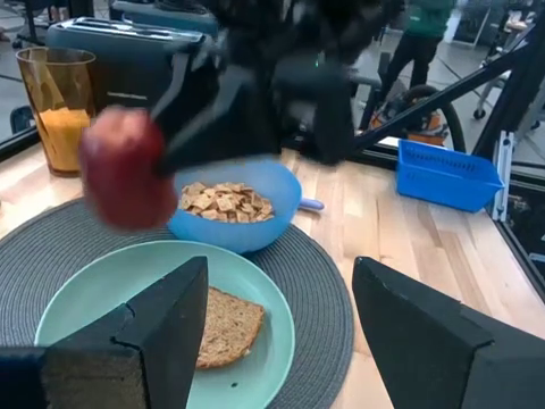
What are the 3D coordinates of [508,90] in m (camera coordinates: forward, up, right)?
(0.642, 0.191, 0.394)

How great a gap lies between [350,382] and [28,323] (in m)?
0.275

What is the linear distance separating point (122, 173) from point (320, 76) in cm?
11.9

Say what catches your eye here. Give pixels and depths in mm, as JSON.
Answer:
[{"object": "cereal squares", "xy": [226, 203], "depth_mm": 443}, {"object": "blue bowl", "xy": [268, 223], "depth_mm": 374}, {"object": "brown toast slice", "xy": [221, 325], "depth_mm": 304}]

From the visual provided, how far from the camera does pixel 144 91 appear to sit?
1.742 feet

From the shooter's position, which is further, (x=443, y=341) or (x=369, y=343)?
(x=369, y=343)

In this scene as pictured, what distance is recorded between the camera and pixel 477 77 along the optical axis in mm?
635

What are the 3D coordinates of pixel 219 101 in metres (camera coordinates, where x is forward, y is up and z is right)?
(0.214, 0.060, -0.031)

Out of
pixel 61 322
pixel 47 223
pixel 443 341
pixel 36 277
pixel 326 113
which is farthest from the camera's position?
pixel 47 223

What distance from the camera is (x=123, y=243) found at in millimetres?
401

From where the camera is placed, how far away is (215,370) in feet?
0.930

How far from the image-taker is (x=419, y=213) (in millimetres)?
571

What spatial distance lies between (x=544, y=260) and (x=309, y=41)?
68.5 cm

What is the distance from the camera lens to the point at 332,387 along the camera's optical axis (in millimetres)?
297

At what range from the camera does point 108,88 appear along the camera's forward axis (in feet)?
1.714

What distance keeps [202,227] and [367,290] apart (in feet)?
0.936

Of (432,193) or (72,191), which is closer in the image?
(72,191)

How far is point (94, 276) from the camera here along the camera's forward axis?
1.043 feet
